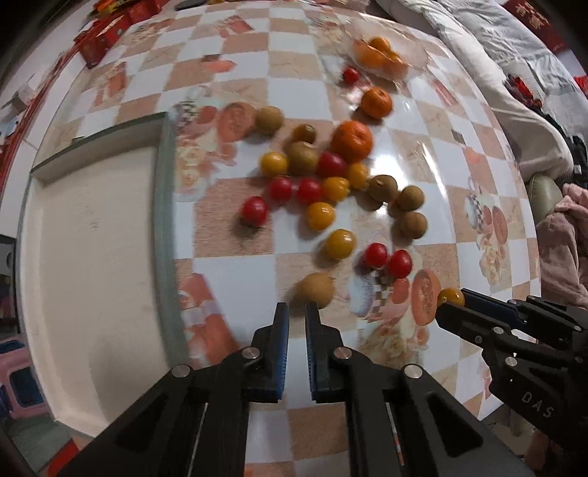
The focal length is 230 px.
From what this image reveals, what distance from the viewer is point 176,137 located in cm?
17.5

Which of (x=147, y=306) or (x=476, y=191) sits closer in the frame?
(x=147, y=306)

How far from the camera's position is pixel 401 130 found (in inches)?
8.29

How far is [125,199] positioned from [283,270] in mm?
155

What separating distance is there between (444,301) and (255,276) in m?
0.137

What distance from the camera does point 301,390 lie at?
16.0cm

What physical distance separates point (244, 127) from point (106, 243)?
0.166 m

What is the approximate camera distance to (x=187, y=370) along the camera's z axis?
0.063 meters

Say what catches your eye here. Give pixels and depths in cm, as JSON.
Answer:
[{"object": "brown kiwi", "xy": [315, 290], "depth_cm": 15.2}, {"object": "red tomato", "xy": [351, 75], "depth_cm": 19.8}, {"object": "checkered table", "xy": [235, 271], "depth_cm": 16.8}]

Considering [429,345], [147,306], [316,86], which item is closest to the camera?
[147,306]

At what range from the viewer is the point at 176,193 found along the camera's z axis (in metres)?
0.169

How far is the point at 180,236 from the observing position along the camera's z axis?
0.165 m

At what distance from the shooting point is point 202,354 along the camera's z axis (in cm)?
15.4

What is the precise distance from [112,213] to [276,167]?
0.503 feet

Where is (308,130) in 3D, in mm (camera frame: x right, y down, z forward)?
(11, -101, 173)

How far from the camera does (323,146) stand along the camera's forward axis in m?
0.193

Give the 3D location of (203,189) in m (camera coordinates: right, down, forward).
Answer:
(-0.078, -0.051, 0.173)

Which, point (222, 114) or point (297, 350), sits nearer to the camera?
point (297, 350)
